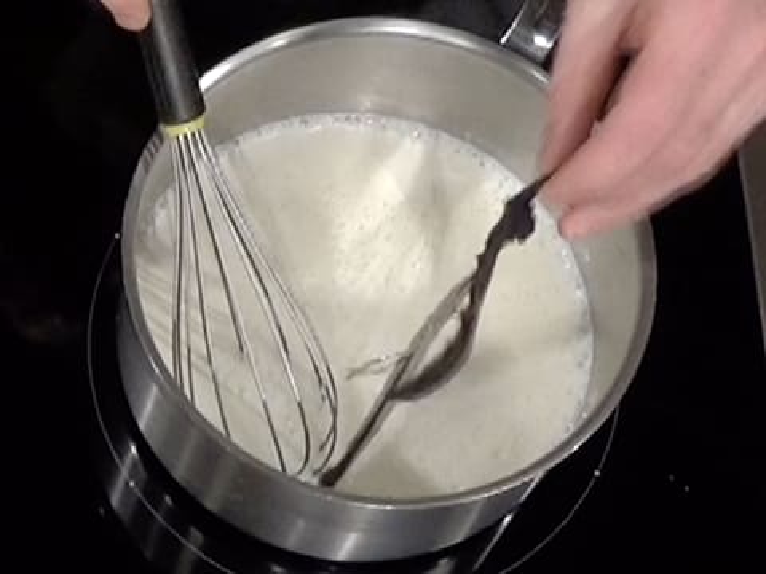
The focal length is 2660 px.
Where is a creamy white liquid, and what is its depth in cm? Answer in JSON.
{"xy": [382, 289], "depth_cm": 94.7}
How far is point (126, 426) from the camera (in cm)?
92.2
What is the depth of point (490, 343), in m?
0.943
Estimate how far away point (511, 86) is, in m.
0.953
